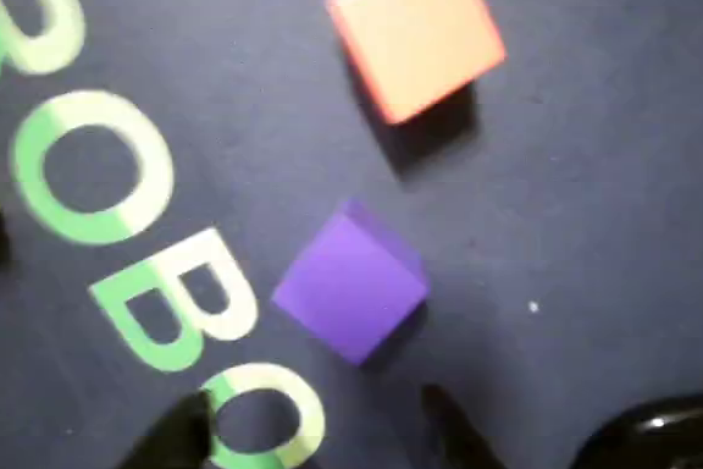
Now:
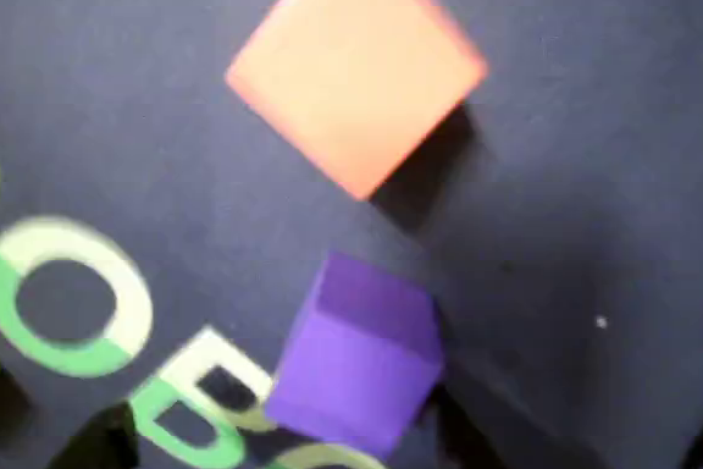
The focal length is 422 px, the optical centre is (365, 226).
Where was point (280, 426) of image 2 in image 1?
[238, 339]
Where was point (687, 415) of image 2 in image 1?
[580, 415]
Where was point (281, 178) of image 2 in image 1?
[317, 114]
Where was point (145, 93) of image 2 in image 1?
[236, 12]
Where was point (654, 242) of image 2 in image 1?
[584, 251]
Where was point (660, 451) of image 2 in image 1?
[552, 444]
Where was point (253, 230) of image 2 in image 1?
[280, 150]
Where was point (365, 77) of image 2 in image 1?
[427, 32]
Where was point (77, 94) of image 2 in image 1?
out of view
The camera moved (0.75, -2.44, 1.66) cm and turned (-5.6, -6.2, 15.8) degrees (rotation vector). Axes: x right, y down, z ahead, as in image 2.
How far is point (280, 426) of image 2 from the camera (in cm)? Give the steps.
Same point in image 1: (238, 339)
Lens distortion: small
Corrected for the turn = (238, 339) rotated by (5.6, 6.2, -15.8) degrees = (316, 317)
Shift in y = 317 - 426 = -109 px
Pixels from centre = 317 - 226 = 91 px
Depth = (focal length * move down - pixels from centre * move ahead) / shift = (422 * (-2.44) - 91 * 1.66) / (-109) = (-1029.68 - 151.06) / (-109) = -1180.74 / (-109) = 10.8 cm
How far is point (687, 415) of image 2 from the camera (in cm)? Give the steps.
Same point in image 1: (580, 415)
Lens distortion: small
Corrected for the turn = (580, 415) rotated by (5.6, 6.2, -15.8) degrees = (673, 306)
Shift in y = 306 - 415 = -109 px
Pixels from centre = 306 - 226 = 80 px
Depth = (focal length * move down - pixels from centre * move ahead) / shift = (422 * (-2.44) - 80 * 1.66) / (-109) = (-1029.68 - 132.8) / (-109) = -1162.48 / (-109) = 10.7 cm
